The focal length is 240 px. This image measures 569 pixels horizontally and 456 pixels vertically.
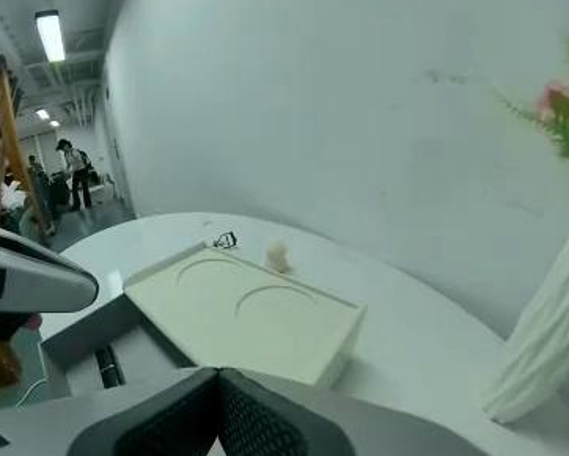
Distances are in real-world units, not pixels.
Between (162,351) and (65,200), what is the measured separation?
162.10 inches

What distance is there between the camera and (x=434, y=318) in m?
0.318

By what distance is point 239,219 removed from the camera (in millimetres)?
663

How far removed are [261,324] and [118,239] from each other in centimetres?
53.8

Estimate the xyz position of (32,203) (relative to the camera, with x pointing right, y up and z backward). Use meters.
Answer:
(-2.607, 0.355, -1.637)

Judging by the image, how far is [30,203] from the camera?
5.219 ft

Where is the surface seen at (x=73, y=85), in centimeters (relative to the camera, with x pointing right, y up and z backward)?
(-322.2, 250.6, -264.3)

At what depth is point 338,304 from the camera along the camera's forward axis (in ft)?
0.763

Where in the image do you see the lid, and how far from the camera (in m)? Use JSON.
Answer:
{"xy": [249, 308], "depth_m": 0.225}

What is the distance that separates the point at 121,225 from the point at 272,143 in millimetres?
511

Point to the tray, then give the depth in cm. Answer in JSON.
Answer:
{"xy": [71, 330], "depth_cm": 18.5}

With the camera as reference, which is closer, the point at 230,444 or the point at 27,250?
the point at 230,444

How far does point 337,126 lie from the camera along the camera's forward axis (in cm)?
46.1

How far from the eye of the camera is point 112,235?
22.17 inches

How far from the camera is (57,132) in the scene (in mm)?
2991

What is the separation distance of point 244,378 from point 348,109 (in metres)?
0.464

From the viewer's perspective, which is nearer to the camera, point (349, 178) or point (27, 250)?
point (27, 250)

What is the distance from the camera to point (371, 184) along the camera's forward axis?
44.1cm

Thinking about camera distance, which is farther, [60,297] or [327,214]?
[327,214]
